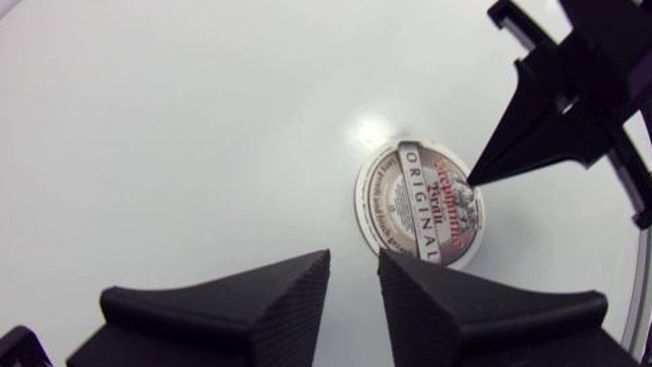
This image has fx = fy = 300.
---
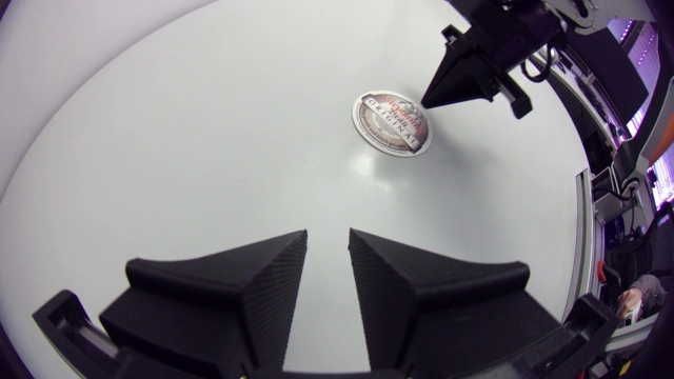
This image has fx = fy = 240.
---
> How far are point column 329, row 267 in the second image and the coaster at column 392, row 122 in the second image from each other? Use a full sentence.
Point column 329, row 267 in the second image and the coaster at column 392, row 122 in the second image sit about 17.3 cm from each other.
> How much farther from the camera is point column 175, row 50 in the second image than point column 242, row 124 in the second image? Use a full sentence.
Compared with point column 242, row 124 in the second image, point column 175, row 50 in the second image is farther from the lens by 6.0 cm.
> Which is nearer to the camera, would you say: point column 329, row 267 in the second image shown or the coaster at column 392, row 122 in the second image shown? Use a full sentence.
Comparing how far point column 329, row 267 in the second image shown and the coaster at column 392, row 122 in the second image shown are from the camera, the nearer is point column 329, row 267 in the second image shown.
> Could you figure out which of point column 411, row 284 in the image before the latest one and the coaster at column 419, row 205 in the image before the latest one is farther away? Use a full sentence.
Of point column 411, row 284 in the image before the latest one and the coaster at column 419, row 205 in the image before the latest one, the more remote from the camera is the coaster at column 419, row 205 in the image before the latest one.
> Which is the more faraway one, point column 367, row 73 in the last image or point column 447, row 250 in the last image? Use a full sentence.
Comparing point column 447, row 250 in the last image and point column 367, row 73 in the last image, the more distant object is point column 367, row 73 in the last image.
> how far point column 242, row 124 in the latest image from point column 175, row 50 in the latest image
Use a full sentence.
The actual distance between point column 242, row 124 in the latest image and point column 175, row 50 in the latest image is close to 22.6 cm.
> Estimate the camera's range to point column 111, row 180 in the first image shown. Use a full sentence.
The distance from the camera to point column 111, row 180 in the first image shown is 16.0 cm.
